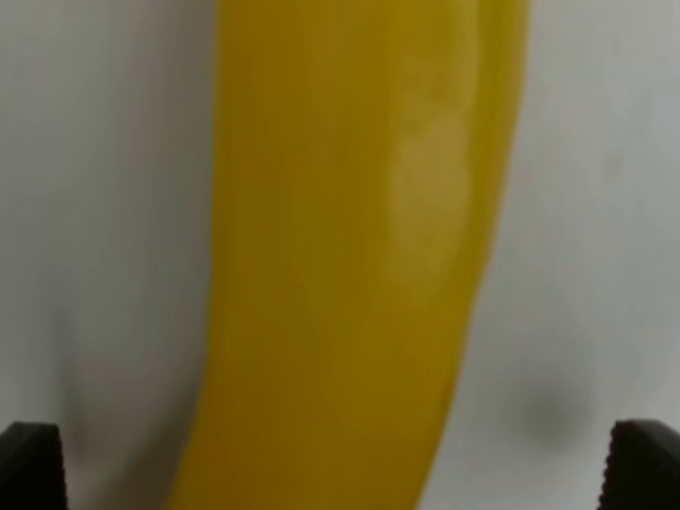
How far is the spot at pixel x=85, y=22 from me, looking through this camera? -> 10.6 cm
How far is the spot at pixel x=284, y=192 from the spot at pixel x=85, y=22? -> 3.7 cm
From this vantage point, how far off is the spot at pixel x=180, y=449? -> 12.9 cm
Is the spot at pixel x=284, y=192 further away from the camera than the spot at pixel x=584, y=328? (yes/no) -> no
